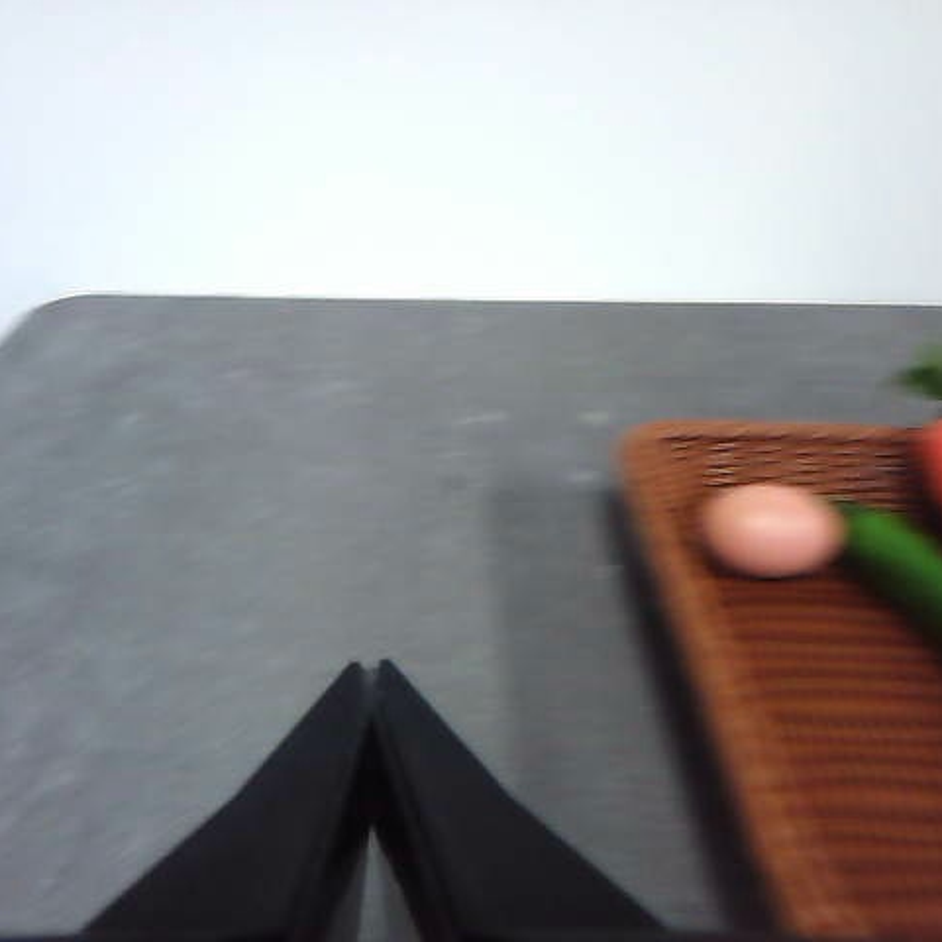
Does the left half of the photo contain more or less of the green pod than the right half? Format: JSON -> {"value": "less"}
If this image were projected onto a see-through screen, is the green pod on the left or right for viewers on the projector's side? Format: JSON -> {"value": "right"}
